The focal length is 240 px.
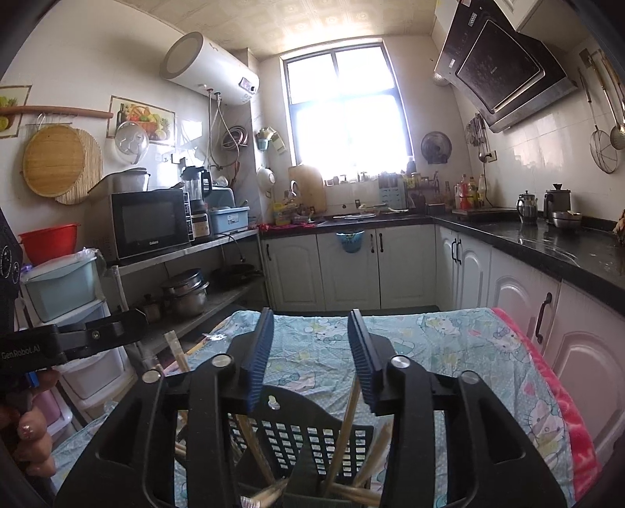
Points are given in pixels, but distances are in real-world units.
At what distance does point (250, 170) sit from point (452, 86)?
208.0 cm

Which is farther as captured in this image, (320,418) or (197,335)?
(197,335)

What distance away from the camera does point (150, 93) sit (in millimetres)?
1046

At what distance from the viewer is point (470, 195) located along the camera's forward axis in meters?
1.424

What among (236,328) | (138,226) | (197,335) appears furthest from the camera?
(197,335)

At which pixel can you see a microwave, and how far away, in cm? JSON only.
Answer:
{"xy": [150, 222], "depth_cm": 82.6}

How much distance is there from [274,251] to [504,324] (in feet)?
5.064

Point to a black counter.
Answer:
(547, 242)

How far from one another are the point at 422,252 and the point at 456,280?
0.422m

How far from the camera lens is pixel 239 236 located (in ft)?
4.892

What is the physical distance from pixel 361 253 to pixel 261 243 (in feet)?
2.371

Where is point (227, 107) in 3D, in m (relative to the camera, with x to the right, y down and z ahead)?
(-0.762, -1.358, 1.771)

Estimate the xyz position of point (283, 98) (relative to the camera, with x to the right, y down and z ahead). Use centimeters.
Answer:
(-27.6, -159.2, 202.3)

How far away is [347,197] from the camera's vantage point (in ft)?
6.836

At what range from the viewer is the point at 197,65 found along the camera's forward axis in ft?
3.429

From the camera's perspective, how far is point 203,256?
1647 mm

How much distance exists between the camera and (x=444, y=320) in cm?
49.5

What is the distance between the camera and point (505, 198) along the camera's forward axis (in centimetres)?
120.2

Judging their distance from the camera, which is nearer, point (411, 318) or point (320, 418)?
point (320, 418)
